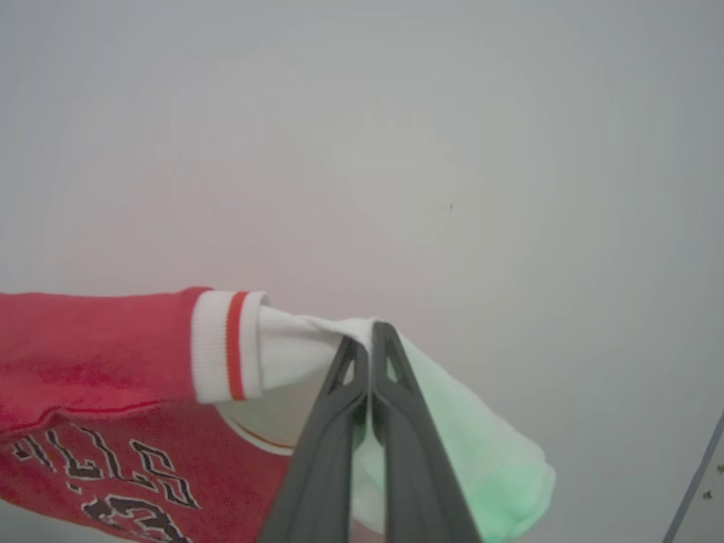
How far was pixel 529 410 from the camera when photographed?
308 millimetres

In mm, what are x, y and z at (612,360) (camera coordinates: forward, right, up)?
(308, 210, -75)

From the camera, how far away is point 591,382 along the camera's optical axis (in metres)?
0.308

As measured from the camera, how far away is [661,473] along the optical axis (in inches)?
12.68

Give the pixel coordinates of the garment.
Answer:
[53, 354]

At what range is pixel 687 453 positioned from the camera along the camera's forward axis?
0.323 m

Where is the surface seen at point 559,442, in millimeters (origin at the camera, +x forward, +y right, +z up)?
(312, 168, -146)

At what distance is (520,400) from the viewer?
0.308 m

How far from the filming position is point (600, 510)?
32.3 centimetres

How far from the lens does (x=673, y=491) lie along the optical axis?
0.328 metres

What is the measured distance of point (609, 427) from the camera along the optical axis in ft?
1.017
